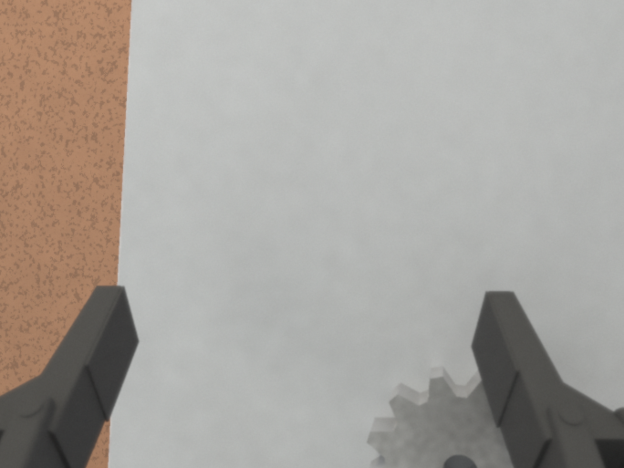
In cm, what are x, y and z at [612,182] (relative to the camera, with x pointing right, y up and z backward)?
(9.0, 1.6, -15.5)

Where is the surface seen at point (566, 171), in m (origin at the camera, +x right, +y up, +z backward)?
(0.078, 0.019, -0.158)

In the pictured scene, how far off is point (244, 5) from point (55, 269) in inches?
37.01

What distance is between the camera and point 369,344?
17.3cm

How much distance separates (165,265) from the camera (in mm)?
191

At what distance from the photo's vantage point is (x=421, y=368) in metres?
0.169

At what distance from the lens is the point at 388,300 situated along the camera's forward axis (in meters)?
0.172

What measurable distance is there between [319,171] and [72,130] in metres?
0.932

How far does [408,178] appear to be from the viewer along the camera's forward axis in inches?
6.69

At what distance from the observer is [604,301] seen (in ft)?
0.512

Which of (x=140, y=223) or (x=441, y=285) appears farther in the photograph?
(x=140, y=223)

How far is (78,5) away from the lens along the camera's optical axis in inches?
38.11

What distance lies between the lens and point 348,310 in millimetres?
175

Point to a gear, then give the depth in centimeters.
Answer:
[439, 434], 15.6 centimeters

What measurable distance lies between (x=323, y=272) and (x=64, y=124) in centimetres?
95.4

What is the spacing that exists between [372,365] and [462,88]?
9.5cm
